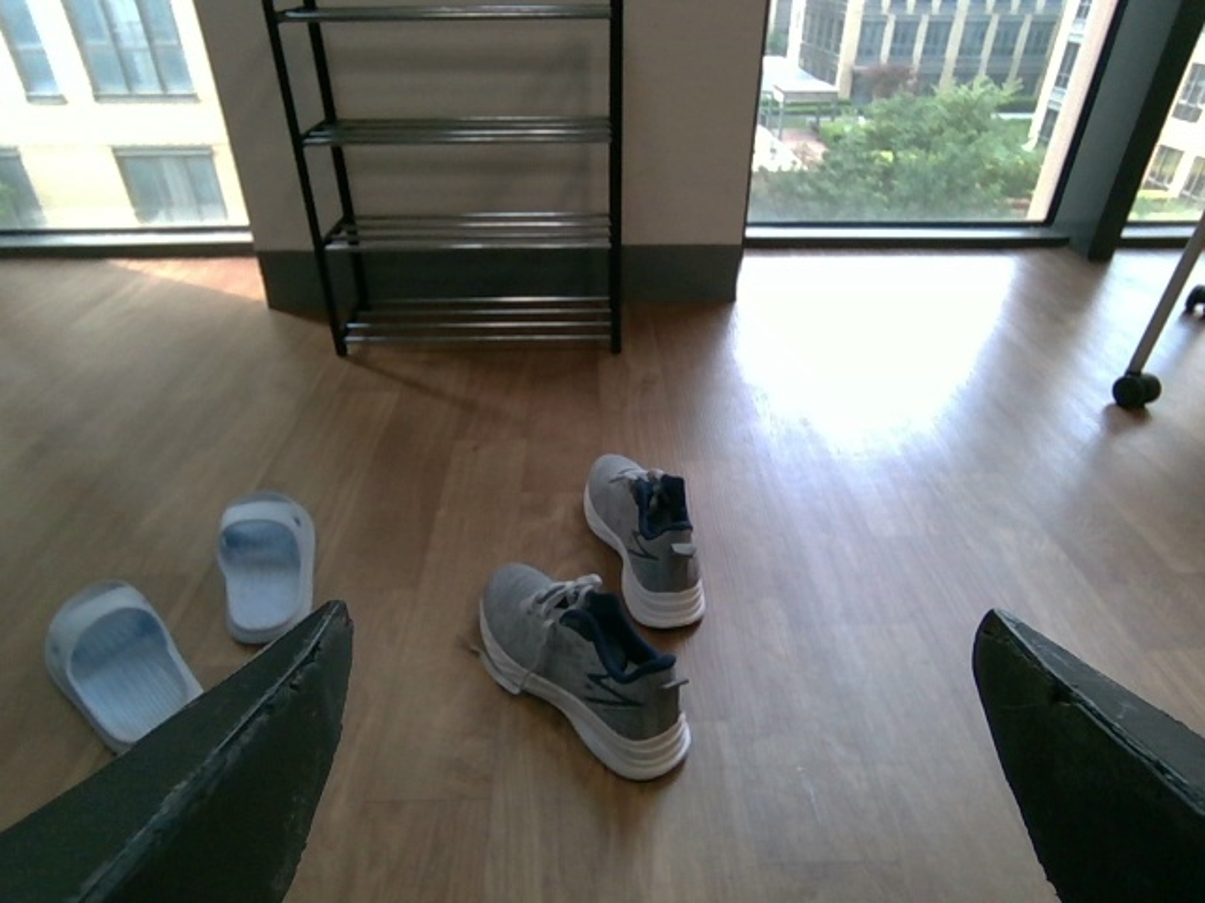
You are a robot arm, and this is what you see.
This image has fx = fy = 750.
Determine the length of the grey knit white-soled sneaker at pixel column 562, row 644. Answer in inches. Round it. 10in
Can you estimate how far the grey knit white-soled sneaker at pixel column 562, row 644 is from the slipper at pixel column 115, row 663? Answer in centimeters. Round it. 42cm
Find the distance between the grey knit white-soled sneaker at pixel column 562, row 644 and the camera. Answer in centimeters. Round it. 65cm
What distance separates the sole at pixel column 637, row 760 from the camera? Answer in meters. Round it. 0.63m
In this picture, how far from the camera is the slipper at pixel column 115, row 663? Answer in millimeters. 685mm
